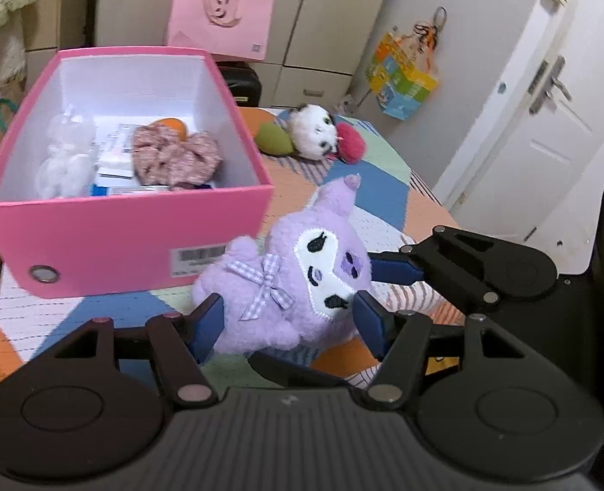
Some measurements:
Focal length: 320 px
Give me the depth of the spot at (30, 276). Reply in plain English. 18.1 cm, roughly.
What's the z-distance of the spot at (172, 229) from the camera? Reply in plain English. Its depth is about 20.6 cm.
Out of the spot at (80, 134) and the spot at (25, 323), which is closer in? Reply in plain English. The nearer one is the spot at (25, 323).
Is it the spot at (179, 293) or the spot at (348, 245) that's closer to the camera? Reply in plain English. The spot at (348, 245) is in front.
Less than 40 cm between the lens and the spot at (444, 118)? no
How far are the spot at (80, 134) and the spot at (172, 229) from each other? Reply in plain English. ~18.0 cm
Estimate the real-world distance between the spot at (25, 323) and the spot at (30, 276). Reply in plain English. Roughly 4.7 cm in a straight line.
